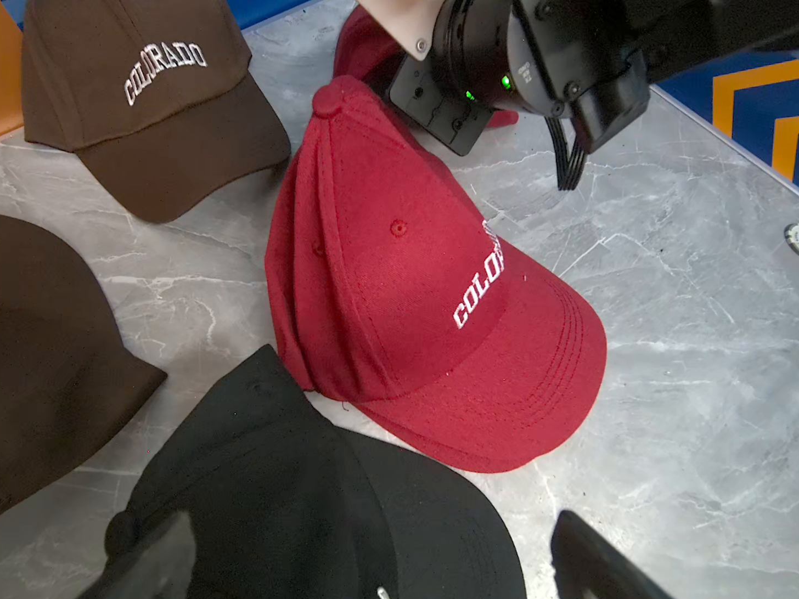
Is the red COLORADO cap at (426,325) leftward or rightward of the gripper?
right
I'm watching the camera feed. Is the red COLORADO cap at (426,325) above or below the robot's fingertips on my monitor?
Above.
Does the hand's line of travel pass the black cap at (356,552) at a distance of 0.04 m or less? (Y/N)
N.
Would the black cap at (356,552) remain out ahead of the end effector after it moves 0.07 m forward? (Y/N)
N.
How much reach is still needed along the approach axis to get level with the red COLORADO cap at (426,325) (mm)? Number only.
119
